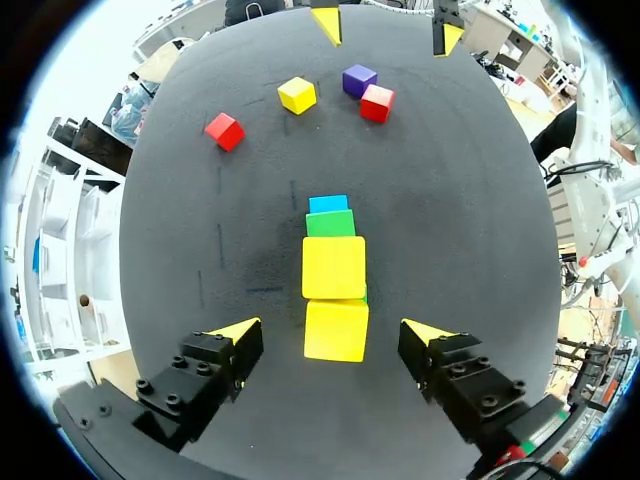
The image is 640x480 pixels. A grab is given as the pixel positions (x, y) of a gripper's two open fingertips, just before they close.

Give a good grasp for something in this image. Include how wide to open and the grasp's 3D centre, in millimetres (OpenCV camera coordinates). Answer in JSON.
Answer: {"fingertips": [[208, 154], [245, 118]], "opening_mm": 63, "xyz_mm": [-122, -130, 206]}

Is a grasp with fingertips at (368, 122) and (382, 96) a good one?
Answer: Yes

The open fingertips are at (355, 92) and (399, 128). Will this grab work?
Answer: No

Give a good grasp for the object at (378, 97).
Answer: [[348, 100], [404, 119]]

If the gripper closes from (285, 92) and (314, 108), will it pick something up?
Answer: Yes

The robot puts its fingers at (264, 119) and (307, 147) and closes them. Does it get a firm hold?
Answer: No

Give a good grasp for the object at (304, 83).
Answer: [[277, 118], [319, 86]]

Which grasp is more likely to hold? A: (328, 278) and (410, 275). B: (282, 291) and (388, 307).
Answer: B

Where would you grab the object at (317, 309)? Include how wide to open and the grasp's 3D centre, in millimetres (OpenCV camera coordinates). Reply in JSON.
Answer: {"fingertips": [[294, 294], [378, 293]], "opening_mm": 53, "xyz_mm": [4, 31, 129]}

